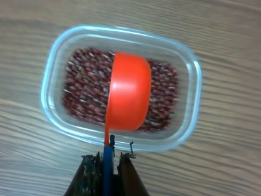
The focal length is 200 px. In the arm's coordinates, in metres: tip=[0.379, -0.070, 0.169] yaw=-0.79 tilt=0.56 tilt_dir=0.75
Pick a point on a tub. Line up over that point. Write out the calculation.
Tub: pixel (54, 65)
Going straight down, the gripper lands at: (111, 136)
Gap right in the image ≈ -0.059 m
Gap up in the image ≈ 0.077 m
Image right, in the arm's axes = (cos(yaw), sin(yaw)) = (cos(-0.79), sin(-0.79)) = (0.704, -0.710)
Image up, in the arm's axes = (-sin(yaw), cos(yaw)) = (0.710, 0.704)
Move = gap right * image right + gap up * image up = -0.059 * (0.704, -0.710) + 0.077 * (0.710, 0.704) = (0.013, 0.096) m
Goal = tip + move = (0.379, -0.070) + (0.013, 0.096) = (0.392, 0.026) m
Distance to move = sqrt(0.013^2 + 0.096^2) = 0.097 m
Lined up to begin with (within 0.02 m)? 0.097 >= 0.02, so no
